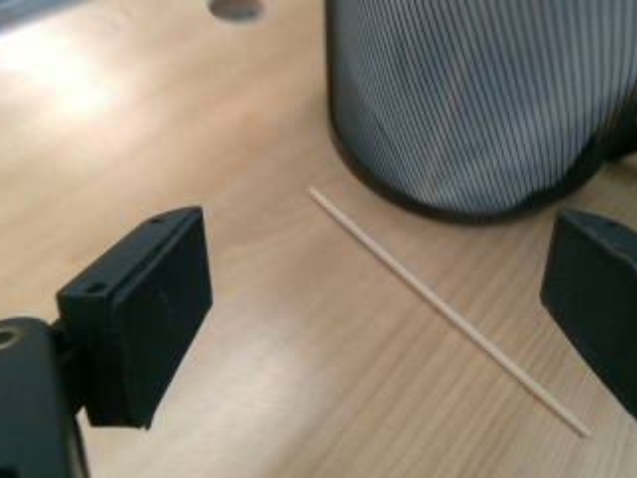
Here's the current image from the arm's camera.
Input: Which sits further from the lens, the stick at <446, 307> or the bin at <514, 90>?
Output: the stick
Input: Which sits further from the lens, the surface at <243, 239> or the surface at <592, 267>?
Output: the surface at <243, 239>
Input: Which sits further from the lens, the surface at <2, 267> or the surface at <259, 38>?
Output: the surface at <259, 38>
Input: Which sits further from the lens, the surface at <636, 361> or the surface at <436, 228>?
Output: the surface at <436, 228>
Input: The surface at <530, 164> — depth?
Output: 224 millimeters
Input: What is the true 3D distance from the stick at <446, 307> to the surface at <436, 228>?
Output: 54 millimeters
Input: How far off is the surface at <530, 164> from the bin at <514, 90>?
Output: 53 millimeters
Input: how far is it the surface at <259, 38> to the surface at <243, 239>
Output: 192 millimeters
